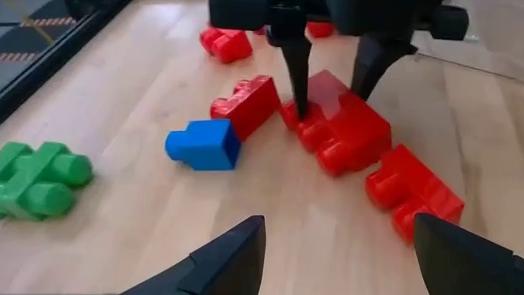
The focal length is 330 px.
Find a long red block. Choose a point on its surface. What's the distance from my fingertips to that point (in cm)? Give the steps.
Where the fingertips would meet: pixel (338, 235), depth: about 11.0 cm
Long red block: pixel (404, 188), depth: about 22.0 cm
Forward = object depth - fingertip depth = 22.0 - 11.0 = 11.0 cm
Right of the fingertips: about 5.5 cm
Down from the fingertips: about -1.2 cm
Total distance = sqrt(forward^2 + right^2 + down^2) = sqrt(11.0^2 + 5.5^2 + (-1.2)^2) = 12.4 cm
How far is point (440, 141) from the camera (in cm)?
27.4
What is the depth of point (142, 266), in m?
0.23
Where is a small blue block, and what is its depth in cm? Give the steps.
Pixel: (204, 146)
Opposite edges: (165, 144), (240, 144)
Apparent span = 240 - 165 = 75 px
Actual span: about 6.3 cm
Distance = focal length * actual span / apparent span = 330 * 6.3 / 75 = 27.7 cm
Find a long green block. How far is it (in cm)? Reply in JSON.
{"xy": [33, 178], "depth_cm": 26.3}
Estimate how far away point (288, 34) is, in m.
0.23
